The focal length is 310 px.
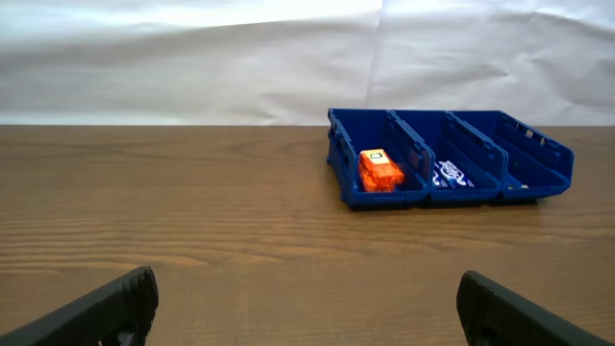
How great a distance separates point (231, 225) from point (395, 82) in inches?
16.51

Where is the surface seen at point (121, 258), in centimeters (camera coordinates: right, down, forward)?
(-18.2, 8.5, 31.4)

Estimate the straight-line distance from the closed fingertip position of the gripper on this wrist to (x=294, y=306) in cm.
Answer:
19.9

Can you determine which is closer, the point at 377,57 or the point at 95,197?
the point at 95,197

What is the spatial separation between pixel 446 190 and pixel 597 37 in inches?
20.86

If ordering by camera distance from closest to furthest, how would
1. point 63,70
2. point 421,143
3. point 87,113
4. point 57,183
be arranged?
point 421,143, point 57,183, point 63,70, point 87,113

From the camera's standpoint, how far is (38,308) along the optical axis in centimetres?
26.4

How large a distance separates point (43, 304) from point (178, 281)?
0.110m

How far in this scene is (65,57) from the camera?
518mm

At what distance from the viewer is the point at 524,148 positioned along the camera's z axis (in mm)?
459

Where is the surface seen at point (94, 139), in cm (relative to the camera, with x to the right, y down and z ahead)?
(-35.5, -5.9, 53.3)

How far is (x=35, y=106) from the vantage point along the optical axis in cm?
55.5

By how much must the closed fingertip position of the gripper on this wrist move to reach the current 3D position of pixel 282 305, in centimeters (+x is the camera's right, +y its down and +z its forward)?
(-1.6, 8.1, 18.1)

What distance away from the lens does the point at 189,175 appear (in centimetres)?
45.1

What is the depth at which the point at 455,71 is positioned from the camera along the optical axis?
1.952 feet

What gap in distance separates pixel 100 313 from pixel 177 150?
1.539ft

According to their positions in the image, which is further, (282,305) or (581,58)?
(581,58)

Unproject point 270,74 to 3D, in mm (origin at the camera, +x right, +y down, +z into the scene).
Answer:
(-55, -180, 563)

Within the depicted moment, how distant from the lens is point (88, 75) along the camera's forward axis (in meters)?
0.536

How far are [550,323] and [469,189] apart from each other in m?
0.358

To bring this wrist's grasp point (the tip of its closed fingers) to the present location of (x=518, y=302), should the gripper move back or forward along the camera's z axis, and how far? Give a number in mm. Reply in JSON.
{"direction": "back", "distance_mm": 24}

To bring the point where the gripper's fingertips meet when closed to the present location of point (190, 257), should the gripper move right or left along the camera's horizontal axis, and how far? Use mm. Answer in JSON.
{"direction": "left", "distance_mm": 114}

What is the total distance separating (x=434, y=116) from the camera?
498 mm

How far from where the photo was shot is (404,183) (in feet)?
1.376

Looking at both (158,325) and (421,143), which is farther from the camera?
(421,143)

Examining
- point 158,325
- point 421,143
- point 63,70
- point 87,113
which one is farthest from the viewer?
point 87,113

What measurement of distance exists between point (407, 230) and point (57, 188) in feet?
1.492
